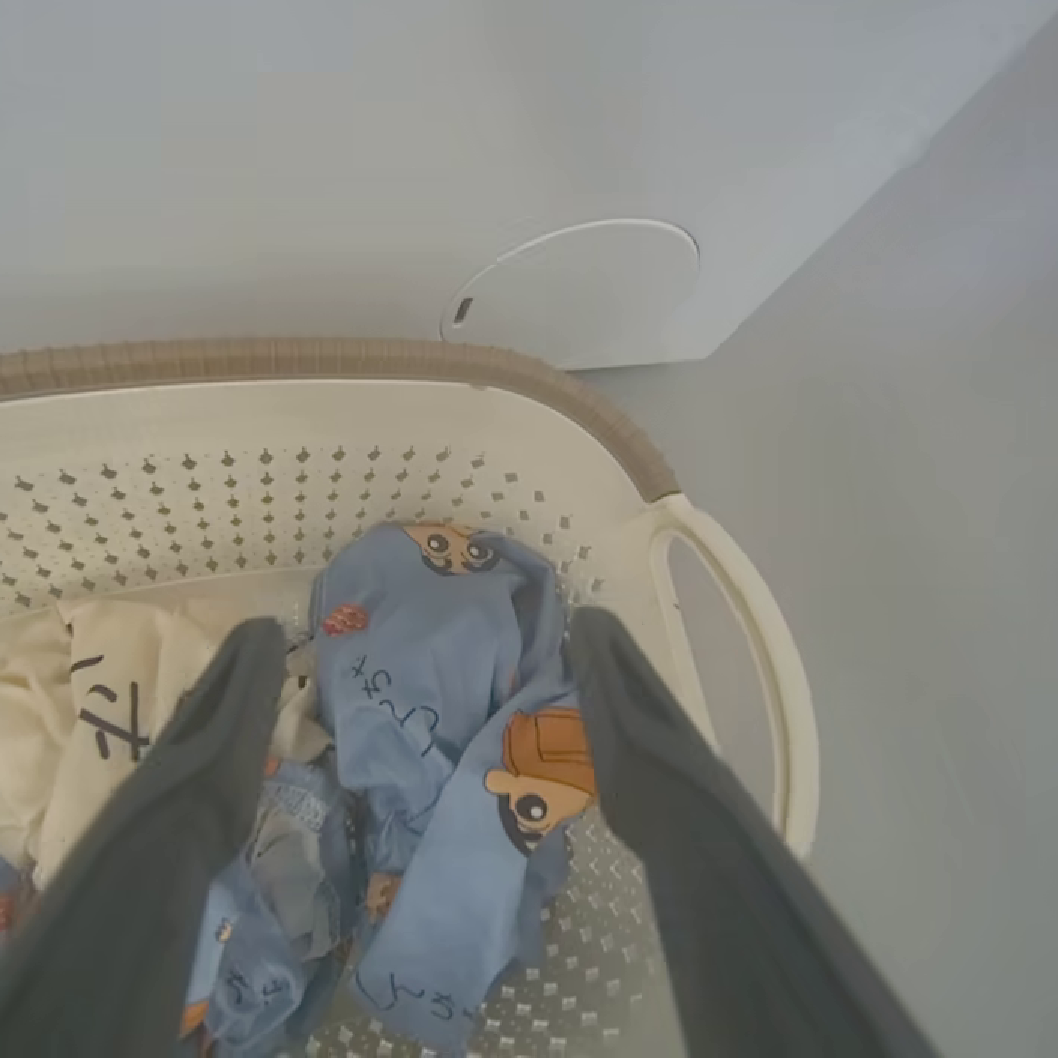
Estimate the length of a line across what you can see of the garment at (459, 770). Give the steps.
Real size ≈ 16.1 cm
Edges: (433, 524), (484, 998)
Size in the image = √((484 − 433)² + (998 − 524)²) = 477 px
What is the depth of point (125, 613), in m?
0.265
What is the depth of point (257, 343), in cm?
20.9
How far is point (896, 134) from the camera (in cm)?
24.7
